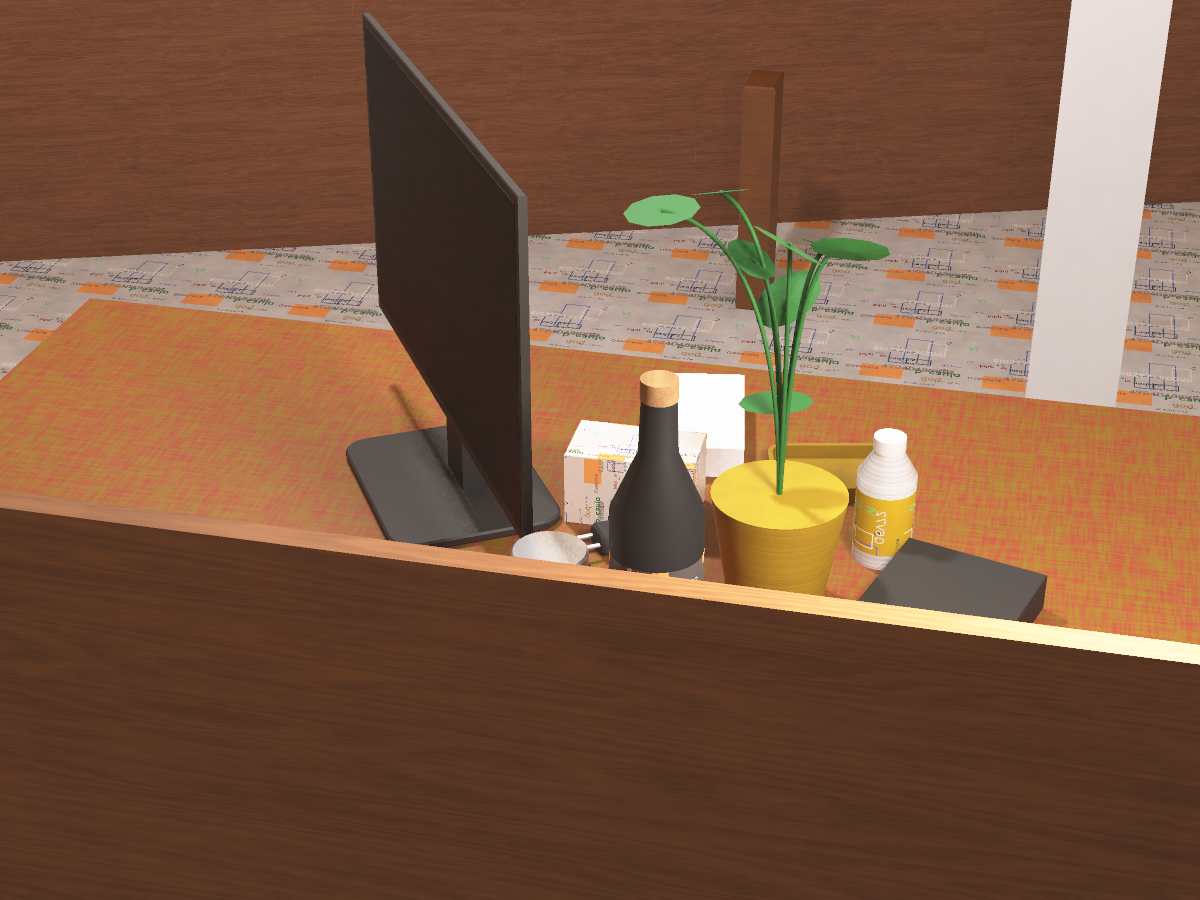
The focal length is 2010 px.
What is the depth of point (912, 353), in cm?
424.3
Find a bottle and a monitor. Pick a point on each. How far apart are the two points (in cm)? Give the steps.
Bottle: pixel (884, 501), depth ~ 181.8 cm
Monitor: pixel (449, 319), depth ~ 185.7 cm
Gap in the image plane ~ 43.0 cm
Depth gap = 185.7 - 181.8 = 3.9 cm
Total distance = sqrt(gap in the image plane**2 + depth gap**2) = sqrt(43.0**2 + 3.9**2) = 43.2 cm
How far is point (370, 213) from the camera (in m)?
4.720
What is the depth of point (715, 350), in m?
4.255
